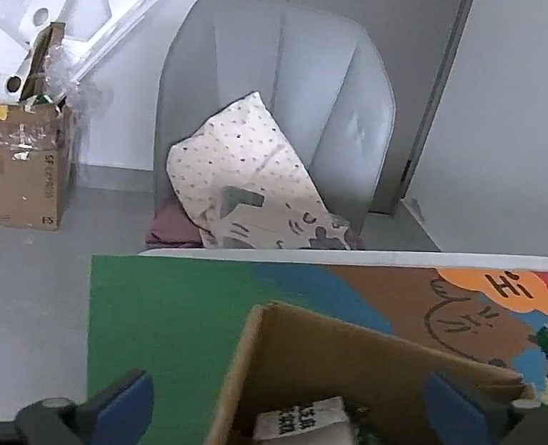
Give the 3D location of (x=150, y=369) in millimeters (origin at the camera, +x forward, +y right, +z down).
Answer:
(333, -82, 96)

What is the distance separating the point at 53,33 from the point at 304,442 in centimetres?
151.1

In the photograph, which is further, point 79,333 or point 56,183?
point 56,183

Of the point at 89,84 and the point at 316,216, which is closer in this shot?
the point at 316,216

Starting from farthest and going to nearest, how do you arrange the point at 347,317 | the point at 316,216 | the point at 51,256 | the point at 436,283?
the point at 51,256 > the point at 316,216 > the point at 436,283 > the point at 347,317

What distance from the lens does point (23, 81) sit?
1430 mm

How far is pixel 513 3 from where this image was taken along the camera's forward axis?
160.6cm

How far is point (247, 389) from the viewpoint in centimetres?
27.6

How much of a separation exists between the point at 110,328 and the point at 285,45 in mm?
800

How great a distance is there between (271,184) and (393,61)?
3.853 ft

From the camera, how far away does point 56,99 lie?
1.476 m

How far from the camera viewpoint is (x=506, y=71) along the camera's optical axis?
1647mm

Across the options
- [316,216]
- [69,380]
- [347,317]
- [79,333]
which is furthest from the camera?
[79,333]

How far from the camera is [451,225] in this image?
1900 mm

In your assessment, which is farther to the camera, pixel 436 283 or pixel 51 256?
pixel 51 256

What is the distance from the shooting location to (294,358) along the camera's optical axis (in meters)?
0.265

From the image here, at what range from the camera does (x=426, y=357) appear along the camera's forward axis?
0.834ft

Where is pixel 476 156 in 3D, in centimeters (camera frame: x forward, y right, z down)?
(177.9, 71.6, -24.1)

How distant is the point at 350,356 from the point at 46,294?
1313 millimetres

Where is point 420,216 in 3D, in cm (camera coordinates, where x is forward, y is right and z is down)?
(209.7, 59.1, -2.6)

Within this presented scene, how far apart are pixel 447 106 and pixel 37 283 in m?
1.598

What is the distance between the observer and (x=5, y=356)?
115.1cm

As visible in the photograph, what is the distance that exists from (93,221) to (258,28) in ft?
3.324
